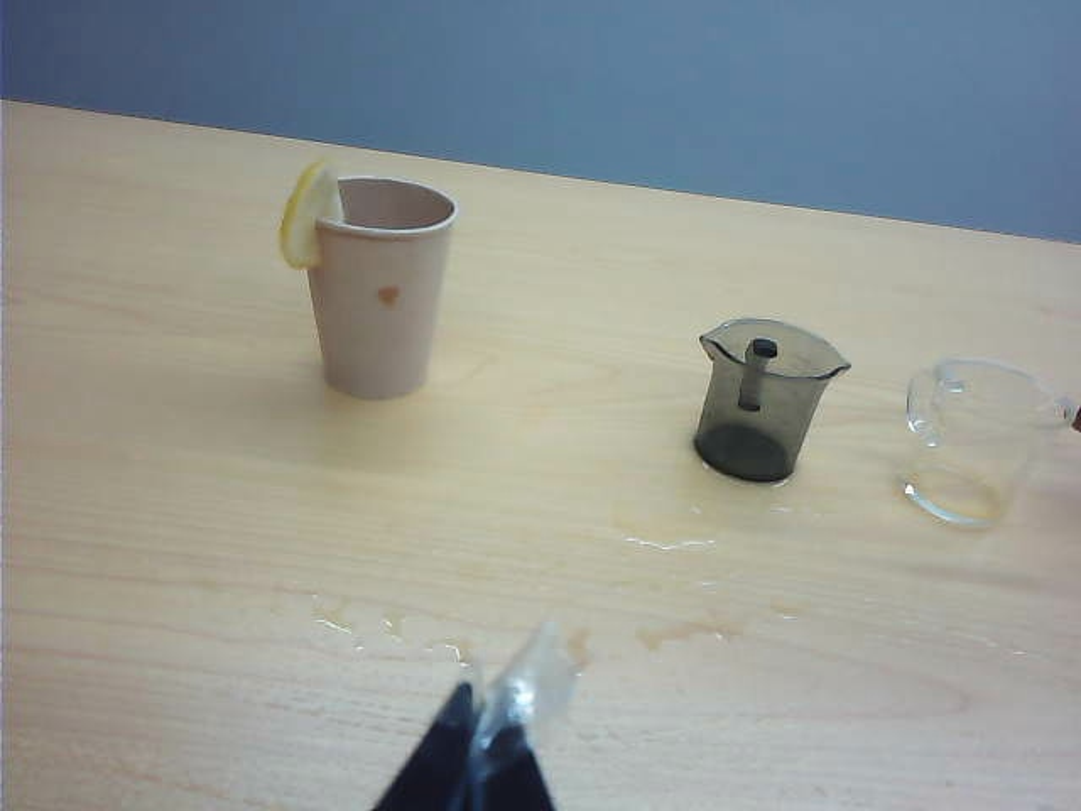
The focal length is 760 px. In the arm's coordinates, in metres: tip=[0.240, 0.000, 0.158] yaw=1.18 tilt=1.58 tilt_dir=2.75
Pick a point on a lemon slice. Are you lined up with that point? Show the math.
Lemon slice: at (309, 217)
Where the gripper would land if lowered straight down: below the picture
Error right in the picture ≈ -0.095 m
Error up in the picture ≈ 0.254 m
Picture right, in the arm's axes = (cos(yaw), sin(yaw)) = (cos(1.18), sin(1.18)) = (0.381, 0.925)
Picture up, in the arm's axes = (-sin(yaw), cos(yaw)) = (-0.925, 0.381)
Move = error right × picture right + error up × picture up = -0.095 × (0.381, 0.925) + 0.254 × (-0.925, 0.381) = (-0.271, 0.009) m
Target = tip + move = (0.240, 0.000) + (-0.271, 0.009) = (-0.031, 0.009) m
Distance to move = √((-0.271)² + 0.009²) = 0.271 m
Lined up (within 0.02 m)? 0.271 ≥ 0.02, so no
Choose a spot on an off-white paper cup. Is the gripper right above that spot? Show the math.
Off-white paper cup: at (380, 288)
Where the gripper would land if lowered straight down: below the picture
Error right in the picture ≈ -0.069 m
Error up in the picture ≈ 0.265 m
Picture right, in the arm's axes = (cos(yaw), sin(yaw)) = (cos(1.18), sin(1.18)) = (0.381, 0.925)
Picture up, in the arm's axes = (-sin(yaw), cos(yaw)) = (-0.925, 0.381)
Move = error right × picture right + error up × picture up = -0.069 × (0.381, 0.925) + 0.265 × (-0.925, 0.381) = (-0.271, 0.037) m
Target = tip + move = (0.240, 0.000) + (-0.271, 0.037) = (-0.031, 0.037) m
Distance to move = √((-0.271)² + 0.037²) = 0.274 m
Lined up (within 0.02 m)? 0.274 ≥ 0.02, so no
